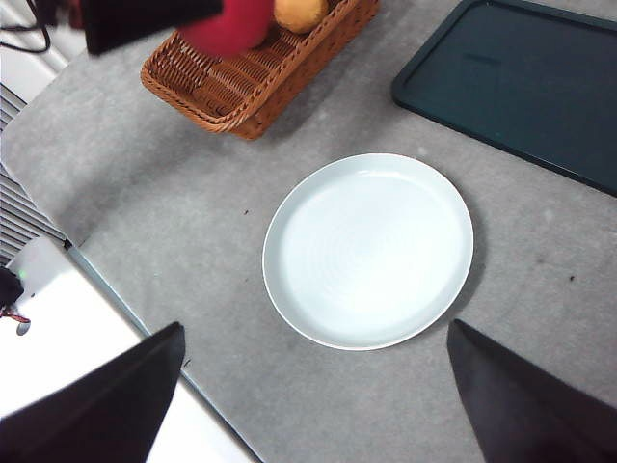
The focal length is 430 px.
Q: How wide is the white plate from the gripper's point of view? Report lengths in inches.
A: 7.3 inches
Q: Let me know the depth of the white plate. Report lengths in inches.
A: 15.4 inches
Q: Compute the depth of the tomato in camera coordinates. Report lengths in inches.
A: 10.6 inches
